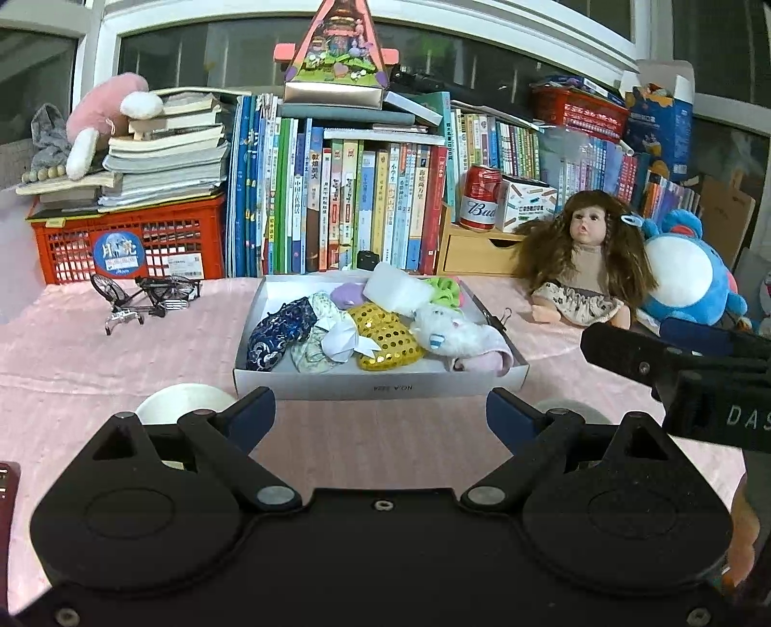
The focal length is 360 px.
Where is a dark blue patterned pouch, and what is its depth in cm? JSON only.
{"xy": [280, 333], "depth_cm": 33.0}
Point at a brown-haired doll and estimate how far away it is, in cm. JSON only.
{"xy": [586, 261], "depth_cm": 52.4}
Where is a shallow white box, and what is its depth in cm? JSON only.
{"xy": [376, 384], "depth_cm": 33.3}
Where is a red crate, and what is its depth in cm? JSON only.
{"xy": [130, 241], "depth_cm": 47.1}
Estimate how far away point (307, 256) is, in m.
0.611
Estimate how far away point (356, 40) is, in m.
0.518
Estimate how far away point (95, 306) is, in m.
0.424
